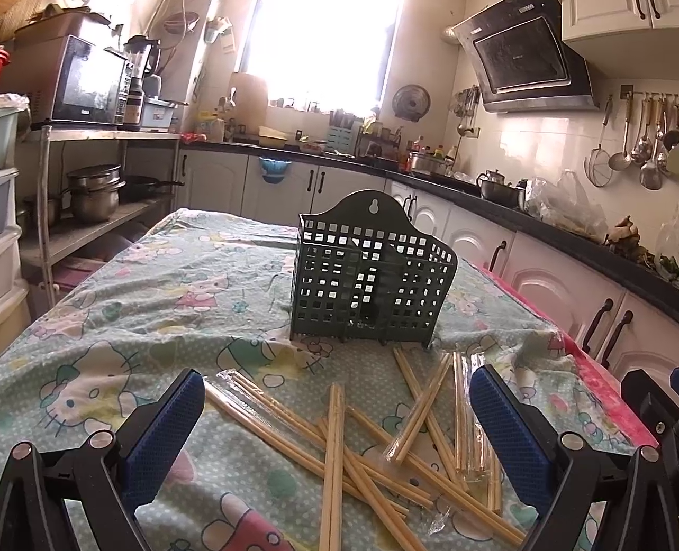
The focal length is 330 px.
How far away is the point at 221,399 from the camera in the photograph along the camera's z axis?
0.231 metres

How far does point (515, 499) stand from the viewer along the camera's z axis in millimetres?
178

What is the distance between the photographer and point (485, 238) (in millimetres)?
939

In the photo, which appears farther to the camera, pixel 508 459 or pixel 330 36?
pixel 330 36

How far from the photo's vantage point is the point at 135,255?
1.482 feet

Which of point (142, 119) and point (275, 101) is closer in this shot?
point (142, 119)

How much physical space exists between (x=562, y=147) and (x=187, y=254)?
155.4cm

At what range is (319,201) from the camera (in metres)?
1.894

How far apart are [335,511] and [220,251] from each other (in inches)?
18.84

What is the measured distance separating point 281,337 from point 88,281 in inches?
11.09

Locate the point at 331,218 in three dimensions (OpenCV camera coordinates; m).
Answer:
(-0.010, -0.068, 0.386)

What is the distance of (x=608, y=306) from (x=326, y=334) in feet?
1.796

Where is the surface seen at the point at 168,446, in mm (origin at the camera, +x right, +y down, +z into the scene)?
(-47, 47, 72)

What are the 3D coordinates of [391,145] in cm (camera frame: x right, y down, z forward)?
(38.5, -96.5, 226.3)

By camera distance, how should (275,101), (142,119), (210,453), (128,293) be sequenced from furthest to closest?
(275,101) > (142,119) > (128,293) > (210,453)

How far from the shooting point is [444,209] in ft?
3.986

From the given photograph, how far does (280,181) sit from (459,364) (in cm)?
161.7

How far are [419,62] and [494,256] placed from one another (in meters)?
2.084

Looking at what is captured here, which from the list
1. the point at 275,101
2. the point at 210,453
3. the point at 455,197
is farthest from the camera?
the point at 275,101

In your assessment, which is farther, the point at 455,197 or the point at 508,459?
the point at 455,197

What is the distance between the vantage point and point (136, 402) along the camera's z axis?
0.679 feet

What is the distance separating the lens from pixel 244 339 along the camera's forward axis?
0.300m

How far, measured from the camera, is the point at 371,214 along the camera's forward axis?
1.285 feet
